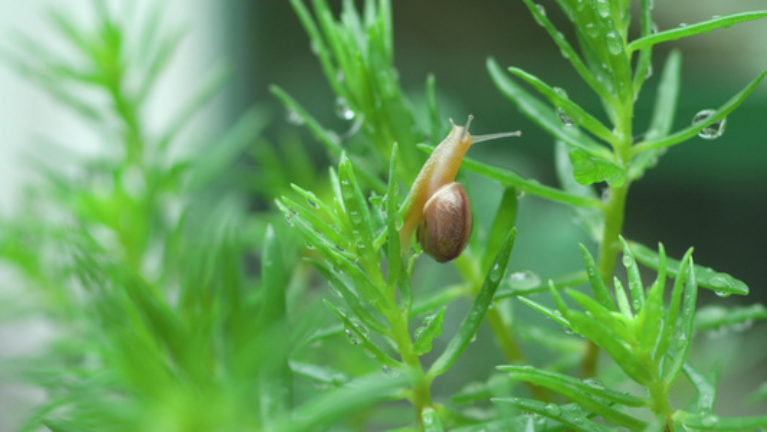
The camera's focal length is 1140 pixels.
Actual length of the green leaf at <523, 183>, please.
0.8 in
